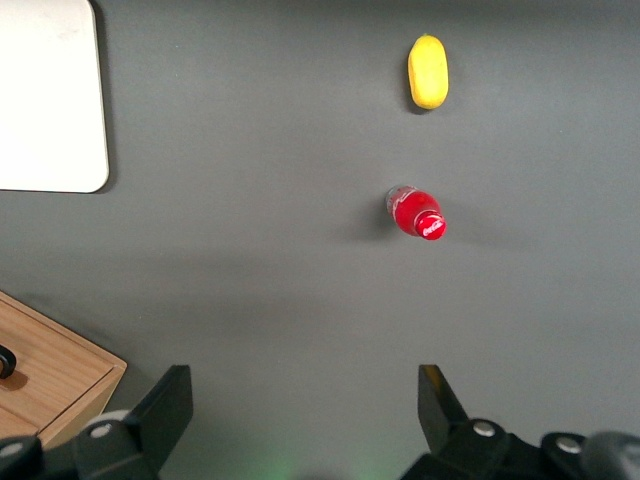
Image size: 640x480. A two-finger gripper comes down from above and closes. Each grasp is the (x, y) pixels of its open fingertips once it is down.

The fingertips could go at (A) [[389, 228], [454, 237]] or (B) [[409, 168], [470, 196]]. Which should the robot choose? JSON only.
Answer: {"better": "A", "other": "misses"}

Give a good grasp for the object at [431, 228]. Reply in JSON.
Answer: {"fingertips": [[410, 248], [435, 190]]}

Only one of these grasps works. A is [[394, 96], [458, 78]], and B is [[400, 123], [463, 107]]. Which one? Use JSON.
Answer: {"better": "A", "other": "slips"}

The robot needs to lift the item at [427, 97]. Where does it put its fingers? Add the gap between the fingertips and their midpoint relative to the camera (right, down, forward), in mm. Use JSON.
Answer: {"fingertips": [[407, 108], [445, 45]], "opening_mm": 89, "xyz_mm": [131, -211, 495]}

